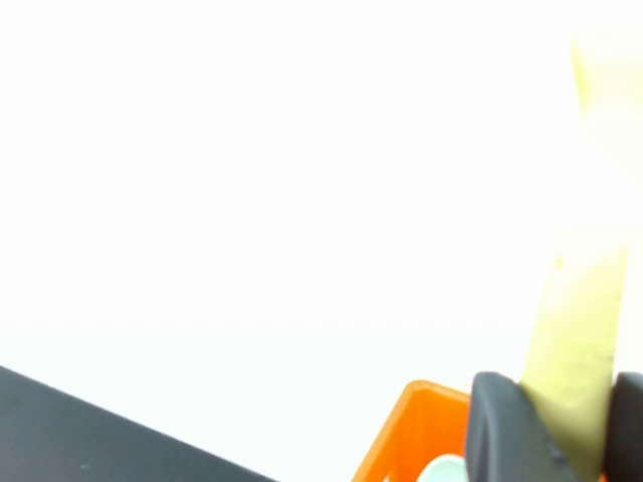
how far is the spot at <194, 387> from the spot at <358, 405> in real life 135 mm
For this photo, is the spot at <279, 399> or the spot at <537, 432> closer to the camera? The spot at <537, 432>
From where this photo was taken, how far away is the spot at <194, 387>? 472 mm
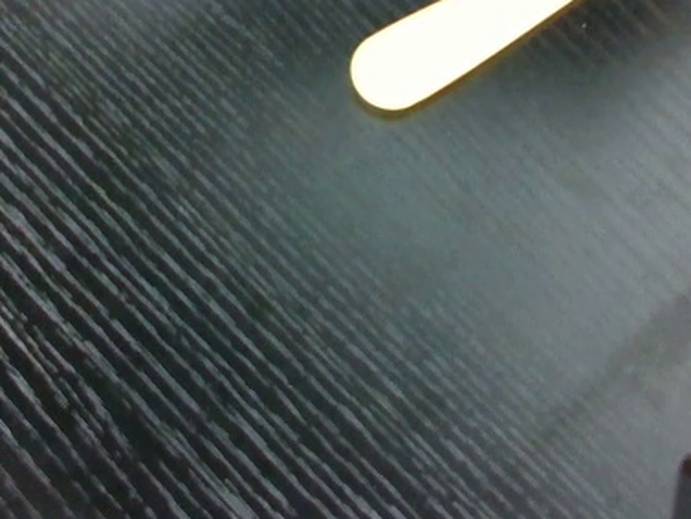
how far is the spot at <180, 287> from the spot at <587, 187> in real life 118 mm
From where this photo was taken, how far away is the spot at <352, 397>? 290 mm
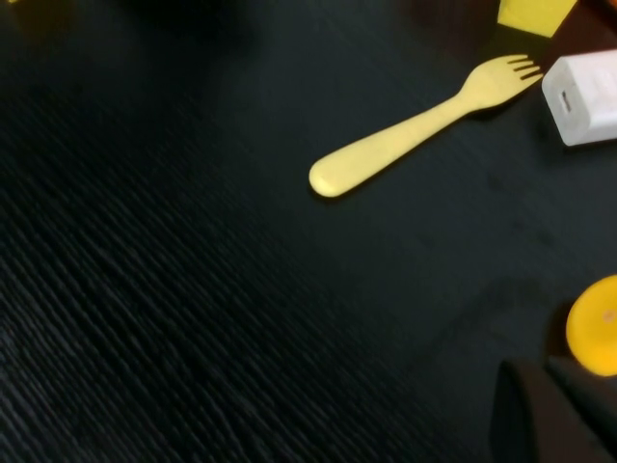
how far is the spot at <568, 388> from the spot at <74, 178> in real life 273 mm
From where this photo was taken, how far away is the spot at <568, 388>? 101 mm
